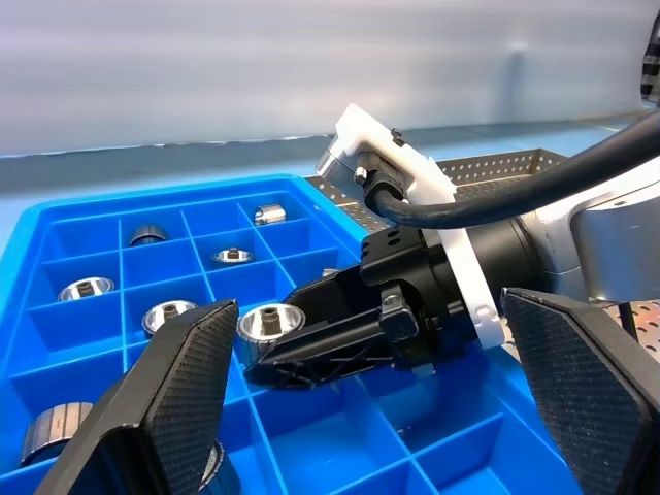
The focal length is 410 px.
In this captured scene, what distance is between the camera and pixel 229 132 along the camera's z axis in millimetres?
643

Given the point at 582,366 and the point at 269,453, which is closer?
the point at 582,366

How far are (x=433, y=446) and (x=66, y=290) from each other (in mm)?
222

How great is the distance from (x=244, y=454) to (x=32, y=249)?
178mm

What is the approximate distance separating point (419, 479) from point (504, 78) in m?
0.857

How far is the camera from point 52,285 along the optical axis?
9.73 inches

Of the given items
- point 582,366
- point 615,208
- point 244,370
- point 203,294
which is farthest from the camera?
point 203,294

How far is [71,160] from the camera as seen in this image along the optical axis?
526mm

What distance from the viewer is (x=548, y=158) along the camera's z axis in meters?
0.602

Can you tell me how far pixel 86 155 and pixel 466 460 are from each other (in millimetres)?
578

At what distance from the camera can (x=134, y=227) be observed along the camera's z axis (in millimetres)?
300

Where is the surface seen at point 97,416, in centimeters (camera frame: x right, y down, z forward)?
(-3.6, 2.5, 6.2)

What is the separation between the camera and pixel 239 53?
60.0 cm

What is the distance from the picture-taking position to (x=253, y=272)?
263mm

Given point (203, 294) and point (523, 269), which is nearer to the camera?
point (523, 269)

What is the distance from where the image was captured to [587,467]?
0.240 ft

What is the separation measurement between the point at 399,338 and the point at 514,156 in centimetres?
54.6

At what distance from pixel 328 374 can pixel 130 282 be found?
164 millimetres

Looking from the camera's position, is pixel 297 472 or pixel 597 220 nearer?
pixel 597 220

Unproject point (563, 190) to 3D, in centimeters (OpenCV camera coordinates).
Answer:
(4.9, -1.3, 8.7)

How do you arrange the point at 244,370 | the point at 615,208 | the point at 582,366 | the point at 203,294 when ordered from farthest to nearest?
the point at 203,294 > the point at 244,370 > the point at 615,208 > the point at 582,366

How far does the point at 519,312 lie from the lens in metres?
0.098

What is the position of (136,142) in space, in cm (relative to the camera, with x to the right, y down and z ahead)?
(-28.1, -15.5, 58.8)
